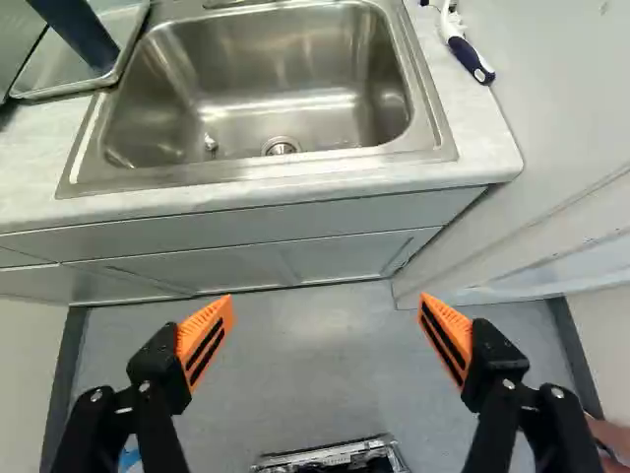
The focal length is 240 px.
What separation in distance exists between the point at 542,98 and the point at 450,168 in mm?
139

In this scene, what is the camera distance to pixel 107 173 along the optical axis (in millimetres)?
370

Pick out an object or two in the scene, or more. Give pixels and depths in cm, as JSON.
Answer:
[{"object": "blue-handled brush", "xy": [469, 53], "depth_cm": 40.0}, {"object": "metal-edged tray", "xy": [116, 70], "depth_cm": 43.4}, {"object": "cup", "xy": [81, 33], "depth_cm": 40.0}, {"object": "counter", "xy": [483, 127], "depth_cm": 37.1}, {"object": "sink", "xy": [285, 64], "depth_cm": 59.7}]

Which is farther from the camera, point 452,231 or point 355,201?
point 452,231

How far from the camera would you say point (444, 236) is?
1.930 ft

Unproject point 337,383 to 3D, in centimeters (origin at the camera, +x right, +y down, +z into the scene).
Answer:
(5.8, 60.5, 102.7)

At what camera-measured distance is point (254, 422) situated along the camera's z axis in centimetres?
98.7

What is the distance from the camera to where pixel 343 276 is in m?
0.978

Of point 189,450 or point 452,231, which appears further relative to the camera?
point 189,450

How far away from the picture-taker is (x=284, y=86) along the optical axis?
0.640 metres

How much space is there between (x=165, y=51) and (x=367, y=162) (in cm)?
54.9

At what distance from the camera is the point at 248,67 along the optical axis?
0.598m

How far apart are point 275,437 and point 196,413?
356 millimetres

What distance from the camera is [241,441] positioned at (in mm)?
964

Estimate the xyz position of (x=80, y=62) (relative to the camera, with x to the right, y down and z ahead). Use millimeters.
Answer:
(-502, -376, 462)

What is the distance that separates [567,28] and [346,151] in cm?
29.3

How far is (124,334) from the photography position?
111.3cm

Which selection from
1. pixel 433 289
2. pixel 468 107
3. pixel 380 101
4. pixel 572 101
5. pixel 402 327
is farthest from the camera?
pixel 402 327
